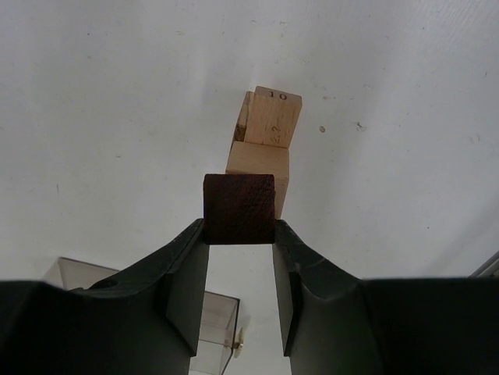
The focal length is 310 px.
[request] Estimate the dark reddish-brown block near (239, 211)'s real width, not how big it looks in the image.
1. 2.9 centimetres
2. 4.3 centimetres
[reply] 1
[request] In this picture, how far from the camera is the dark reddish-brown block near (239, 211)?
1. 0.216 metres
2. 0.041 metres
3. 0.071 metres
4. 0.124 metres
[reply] 4
